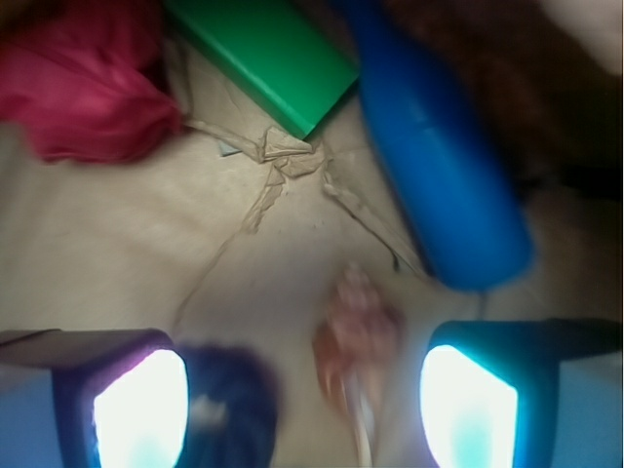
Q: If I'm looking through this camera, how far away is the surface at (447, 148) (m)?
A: Its depth is about 0.100 metres.
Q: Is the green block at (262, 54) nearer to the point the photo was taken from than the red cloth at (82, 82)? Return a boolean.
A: false
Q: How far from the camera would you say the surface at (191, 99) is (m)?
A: Close to 0.113 metres.
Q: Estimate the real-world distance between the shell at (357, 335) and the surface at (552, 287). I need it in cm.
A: I get 9.1 centimetres.
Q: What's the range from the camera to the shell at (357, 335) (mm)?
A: Depth: 120 millimetres.
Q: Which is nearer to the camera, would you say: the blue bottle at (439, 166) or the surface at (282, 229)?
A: Should be the blue bottle at (439, 166).
